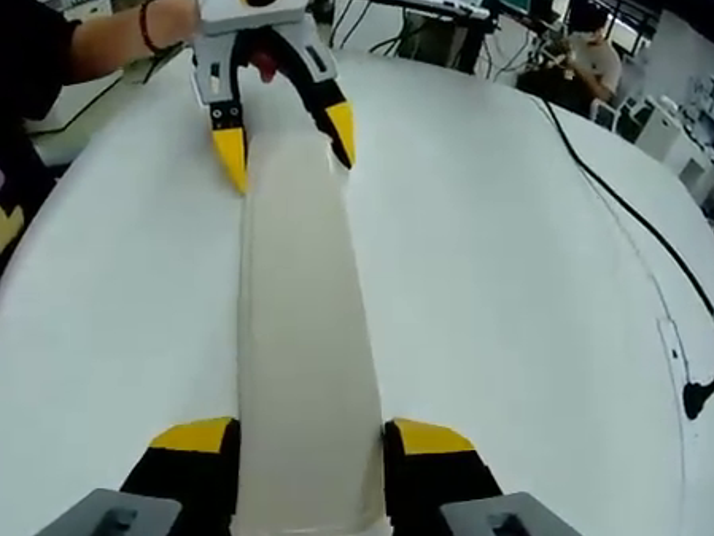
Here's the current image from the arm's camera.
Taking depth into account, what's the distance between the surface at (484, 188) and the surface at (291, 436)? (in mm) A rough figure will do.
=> It's about 249 millimetres.
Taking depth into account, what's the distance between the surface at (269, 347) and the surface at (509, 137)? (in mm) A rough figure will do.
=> It's about 361 millimetres.
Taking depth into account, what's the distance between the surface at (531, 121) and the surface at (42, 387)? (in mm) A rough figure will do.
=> It's about 586 millimetres.
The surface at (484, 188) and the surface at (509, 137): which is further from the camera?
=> The surface at (509, 137) is the farther one.
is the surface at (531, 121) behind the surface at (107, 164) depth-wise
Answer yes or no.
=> yes
